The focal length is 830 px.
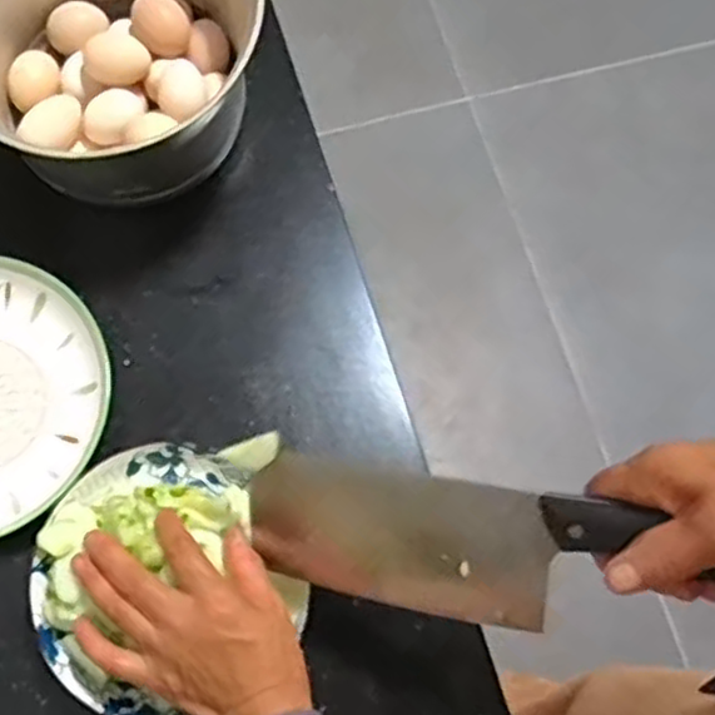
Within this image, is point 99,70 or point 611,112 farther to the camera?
point 611,112

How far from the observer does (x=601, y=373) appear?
4.808 ft

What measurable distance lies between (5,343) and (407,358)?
34.57 inches

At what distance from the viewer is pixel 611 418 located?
1.435 metres

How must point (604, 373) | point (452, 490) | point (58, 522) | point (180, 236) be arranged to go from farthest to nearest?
point (604, 373), point (180, 236), point (58, 522), point (452, 490)

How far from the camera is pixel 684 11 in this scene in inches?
75.32

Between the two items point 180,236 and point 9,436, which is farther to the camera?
point 180,236

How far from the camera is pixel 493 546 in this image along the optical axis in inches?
17.79

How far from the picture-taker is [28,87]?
2.049ft

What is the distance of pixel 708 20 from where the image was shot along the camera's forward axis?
1914mm

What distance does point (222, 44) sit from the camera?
2.090ft

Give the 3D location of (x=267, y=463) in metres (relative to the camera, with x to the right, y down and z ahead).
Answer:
(-0.052, 0.061, 0.471)

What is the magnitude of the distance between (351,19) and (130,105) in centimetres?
128.1

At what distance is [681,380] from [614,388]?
14.8cm

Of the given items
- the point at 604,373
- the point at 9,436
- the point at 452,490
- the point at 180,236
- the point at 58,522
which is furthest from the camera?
the point at 604,373

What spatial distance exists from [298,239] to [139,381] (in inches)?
6.29

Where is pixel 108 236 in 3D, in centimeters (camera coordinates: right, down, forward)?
(-18.7, -9.1, 60.9)

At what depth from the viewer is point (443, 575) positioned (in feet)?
1.534

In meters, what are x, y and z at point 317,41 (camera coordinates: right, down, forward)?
(-0.089, -0.655, 1.756)

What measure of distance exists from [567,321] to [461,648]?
100.7 cm

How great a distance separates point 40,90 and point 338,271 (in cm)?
27.1

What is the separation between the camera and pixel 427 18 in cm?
167.1

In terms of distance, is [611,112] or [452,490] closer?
[452,490]
